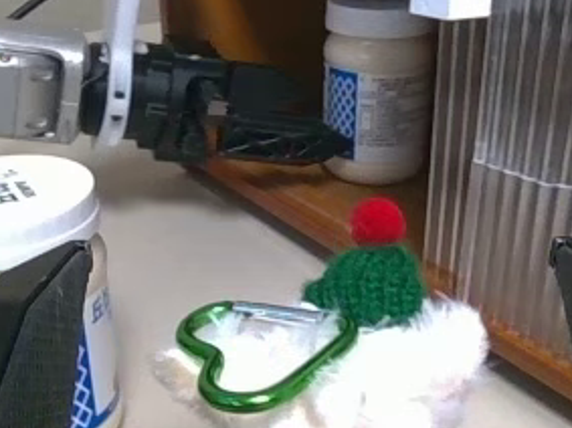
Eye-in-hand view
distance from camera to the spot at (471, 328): 18.9cm
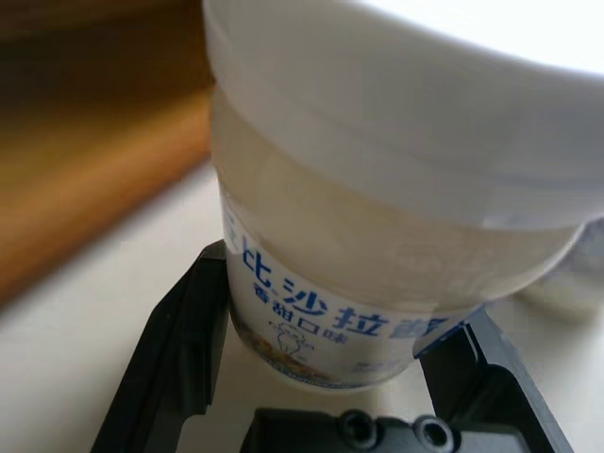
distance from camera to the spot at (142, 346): 6.7cm
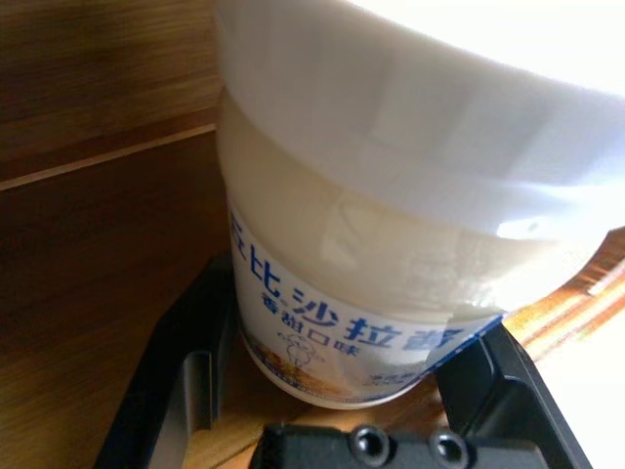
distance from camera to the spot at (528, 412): 6.9cm
